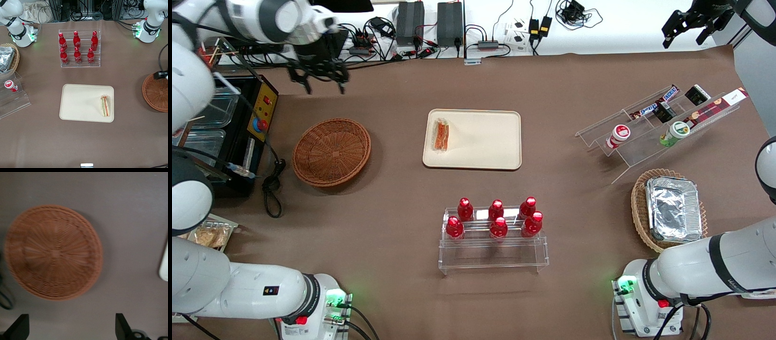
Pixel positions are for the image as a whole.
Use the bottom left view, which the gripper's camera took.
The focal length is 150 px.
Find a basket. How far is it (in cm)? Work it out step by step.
Position in the image: (53, 251)
Edge pixels: (4, 252), (102, 252)
Size in pixels = 102 − 4 = 98 px
Actual size ≈ 29.2 cm
Depth = focal length × actual size / size in pixels = 150 × 29.2 / 98 = 44.7 cm
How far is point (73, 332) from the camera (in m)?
0.572
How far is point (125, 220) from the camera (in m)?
0.456
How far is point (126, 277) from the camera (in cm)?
50.3
